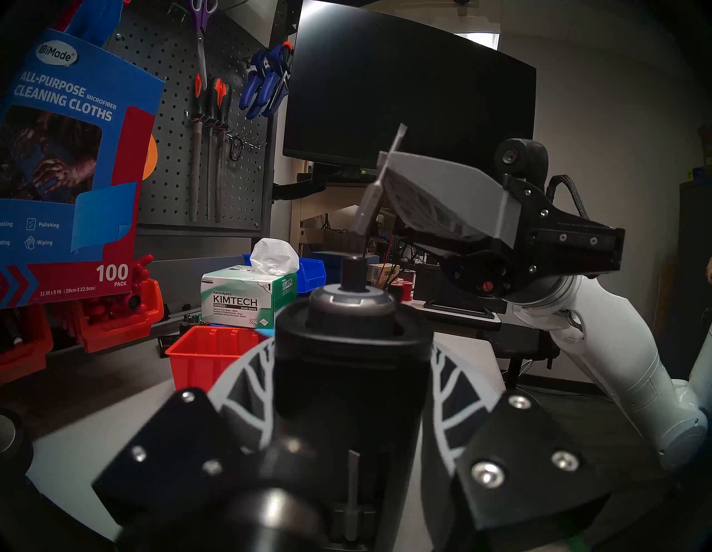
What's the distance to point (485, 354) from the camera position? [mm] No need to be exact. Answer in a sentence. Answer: The depth of point (485, 354) is 573 millimetres.
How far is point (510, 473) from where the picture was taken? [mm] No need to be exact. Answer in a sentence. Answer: The camera is separated from point (510, 473) by 51 millimetres.
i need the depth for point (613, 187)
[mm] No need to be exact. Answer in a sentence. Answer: The z-distance from the camera to point (613, 187) is 1843 millimetres.
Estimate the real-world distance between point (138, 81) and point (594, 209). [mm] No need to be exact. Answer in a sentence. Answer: The actual distance between point (138, 81) and point (594, 209) is close to 2795 millimetres.
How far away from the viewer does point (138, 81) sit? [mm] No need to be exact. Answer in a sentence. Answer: The range from the camera to point (138, 81) is 212 millimetres.
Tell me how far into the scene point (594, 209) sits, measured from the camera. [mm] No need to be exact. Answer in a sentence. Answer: The distance between the lens and point (594, 209) is 1921 millimetres.
